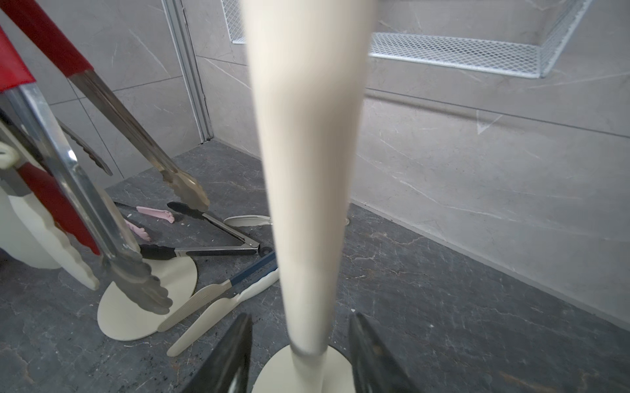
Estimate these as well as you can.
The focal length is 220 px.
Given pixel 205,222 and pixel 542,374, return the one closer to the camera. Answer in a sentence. Between pixel 542,374 and pixel 205,222, the nearer to the camera turns out to be pixel 542,374.
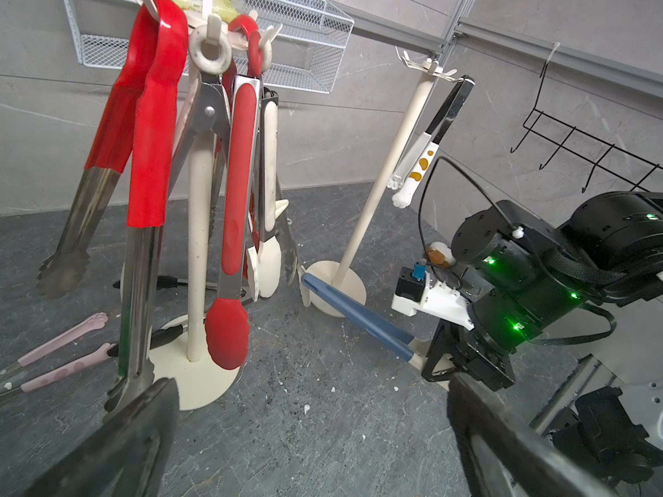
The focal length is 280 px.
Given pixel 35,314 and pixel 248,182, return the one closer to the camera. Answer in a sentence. Between pixel 248,182 and pixel 35,314, the nearer to the camera turns out to be pixel 248,182.
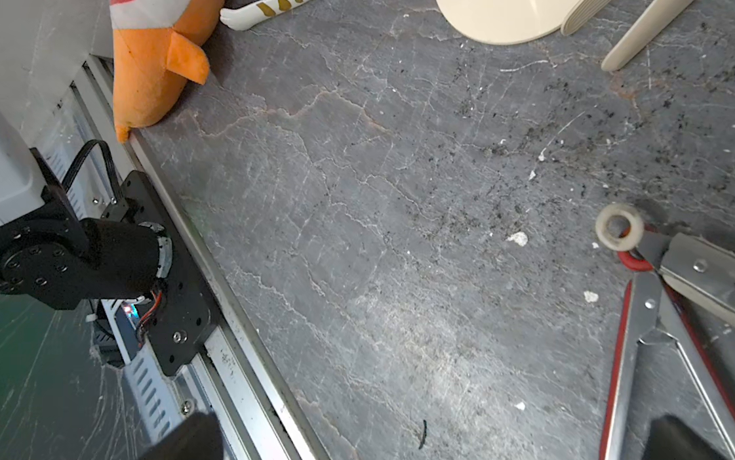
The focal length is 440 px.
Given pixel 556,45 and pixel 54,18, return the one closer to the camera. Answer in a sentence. Between pixel 54,18 and pixel 556,45, the nearer to the camera turns out to be pixel 556,45.
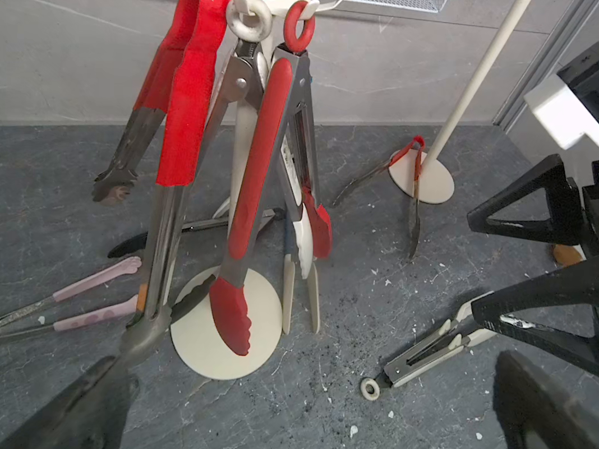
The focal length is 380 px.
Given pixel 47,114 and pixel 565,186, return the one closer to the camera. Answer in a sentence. Between pixel 565,186 and pixel 47,114, the nearer to the camera turns out to be pixel 565,186.
